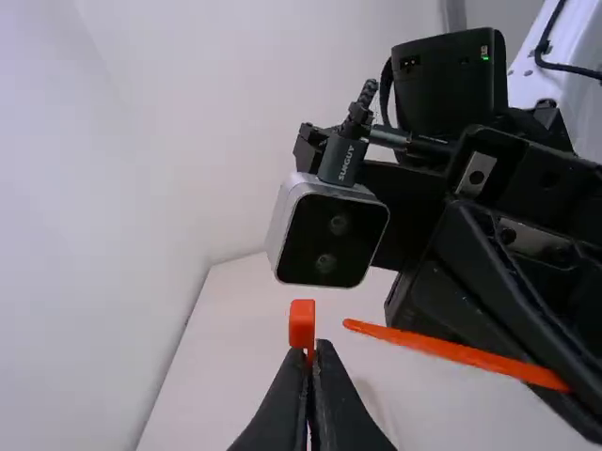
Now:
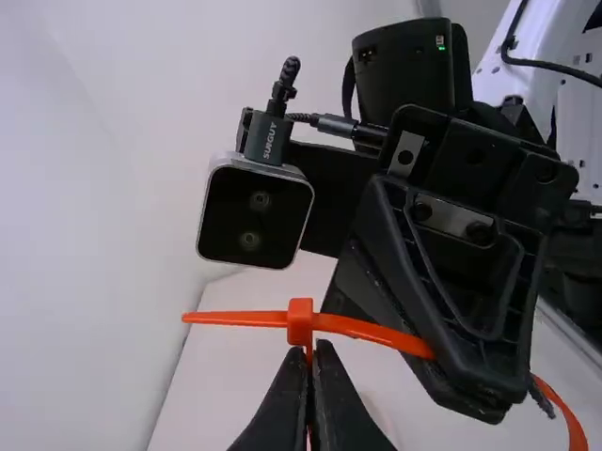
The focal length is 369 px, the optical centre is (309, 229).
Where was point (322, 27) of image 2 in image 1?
[335, 20]
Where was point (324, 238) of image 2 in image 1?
moved
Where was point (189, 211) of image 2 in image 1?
[196, 196]
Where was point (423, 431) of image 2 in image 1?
[417, 414]
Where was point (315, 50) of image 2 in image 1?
[327, 42]
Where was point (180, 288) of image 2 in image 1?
[184, 272]
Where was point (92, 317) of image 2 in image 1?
[101, 294]
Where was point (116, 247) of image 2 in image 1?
[124, 228]
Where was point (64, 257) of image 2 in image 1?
[76, 235]
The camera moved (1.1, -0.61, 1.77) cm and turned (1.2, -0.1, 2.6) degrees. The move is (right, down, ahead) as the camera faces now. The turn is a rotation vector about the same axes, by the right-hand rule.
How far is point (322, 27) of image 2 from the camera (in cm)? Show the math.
In image 1: (335, 20)
Lens distortion: small
With the camera's turn undone = (335, 20) rotated by (-1.2, 0.1, -2.6) degrees = (326, 29)
Parallax in x = 326 - 322 = 4 px, too small to triangulate
Depth by eye: about 83.2 cm
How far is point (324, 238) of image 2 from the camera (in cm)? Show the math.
In image 1: it moved, so can't triangulate
Depth by eye: about 16.6 cm
